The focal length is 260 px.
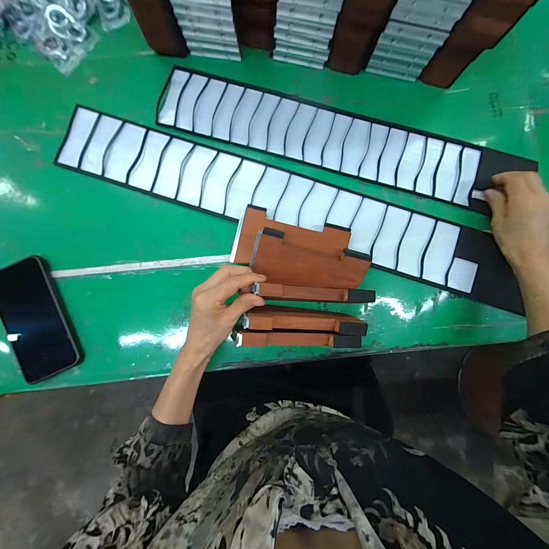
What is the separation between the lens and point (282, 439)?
256 mm

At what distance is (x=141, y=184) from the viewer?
1.250 ft

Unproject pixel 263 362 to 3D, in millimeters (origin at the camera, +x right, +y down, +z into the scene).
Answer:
(-16, 125, 366)

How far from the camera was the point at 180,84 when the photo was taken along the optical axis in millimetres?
395

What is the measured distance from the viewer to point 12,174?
1.260 ft

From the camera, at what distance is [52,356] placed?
0.35 metres

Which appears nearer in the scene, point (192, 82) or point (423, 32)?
point (423, 32)

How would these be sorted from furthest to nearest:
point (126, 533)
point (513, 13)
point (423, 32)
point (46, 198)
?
1. point (46, 198)
2. point (423, 32)
3. point (513, 13)
4. point (126, 533)

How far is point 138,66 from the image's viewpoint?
1.331 feet

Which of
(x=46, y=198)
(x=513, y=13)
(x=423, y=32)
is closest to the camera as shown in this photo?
(x=513, y=13)

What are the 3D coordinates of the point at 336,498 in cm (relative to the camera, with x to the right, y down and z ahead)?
(4.8, 17.1, 19.8)

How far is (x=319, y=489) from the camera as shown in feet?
0.67

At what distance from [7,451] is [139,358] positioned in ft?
3.79

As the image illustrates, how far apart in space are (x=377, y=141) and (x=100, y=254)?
447mm

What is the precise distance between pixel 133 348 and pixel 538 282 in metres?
0.52

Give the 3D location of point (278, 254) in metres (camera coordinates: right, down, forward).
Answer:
(0.005, -0.026, 0.340)

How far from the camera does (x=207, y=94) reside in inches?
15.46

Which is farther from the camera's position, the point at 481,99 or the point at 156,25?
the point at 481,99

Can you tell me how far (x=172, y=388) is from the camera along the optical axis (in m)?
0.30

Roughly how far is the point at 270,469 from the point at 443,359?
1.08 meters

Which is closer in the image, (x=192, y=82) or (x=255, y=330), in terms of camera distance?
(x=255, y=330)

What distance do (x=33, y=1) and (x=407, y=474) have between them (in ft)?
2.52

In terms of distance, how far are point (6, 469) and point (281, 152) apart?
147.9cm
